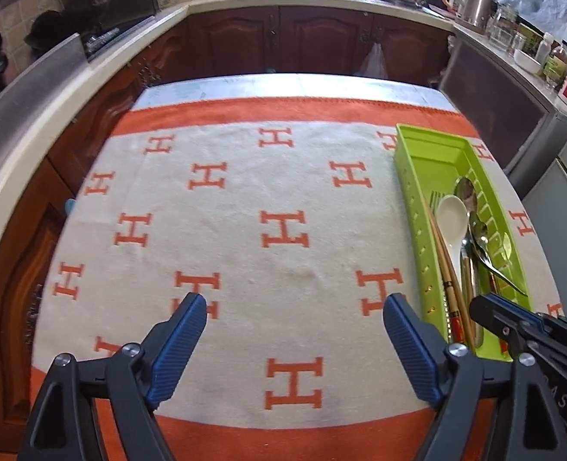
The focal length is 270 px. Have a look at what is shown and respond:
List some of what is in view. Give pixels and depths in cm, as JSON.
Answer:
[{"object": "green tray", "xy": [411, 209], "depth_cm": 26.4}, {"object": "bare patterned cloth", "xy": [225, 226], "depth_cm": 27.4}]

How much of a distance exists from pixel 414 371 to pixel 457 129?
467mm

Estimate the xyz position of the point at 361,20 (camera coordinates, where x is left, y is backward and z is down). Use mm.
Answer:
(-290, -748, -801)

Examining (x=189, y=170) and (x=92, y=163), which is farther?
(x=92, y=163)

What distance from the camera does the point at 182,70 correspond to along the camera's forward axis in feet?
2.619

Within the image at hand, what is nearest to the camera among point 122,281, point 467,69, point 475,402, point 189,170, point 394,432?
point 475,402

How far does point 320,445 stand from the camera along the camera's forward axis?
0.528 ft

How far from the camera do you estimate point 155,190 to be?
0.304m

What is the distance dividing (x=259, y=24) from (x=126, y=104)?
60.6 centimetres

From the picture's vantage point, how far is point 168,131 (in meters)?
0.368

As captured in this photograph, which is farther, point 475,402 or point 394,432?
point 394,432

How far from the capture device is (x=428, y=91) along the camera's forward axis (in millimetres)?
466

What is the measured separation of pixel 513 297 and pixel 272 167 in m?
0.319

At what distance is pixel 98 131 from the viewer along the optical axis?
1.429ft

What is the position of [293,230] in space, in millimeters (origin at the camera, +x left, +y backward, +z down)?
(-10, -271, 0)

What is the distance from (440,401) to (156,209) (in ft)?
1.022

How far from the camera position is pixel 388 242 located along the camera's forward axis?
0.262 m

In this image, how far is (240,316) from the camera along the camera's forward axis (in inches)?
8.84
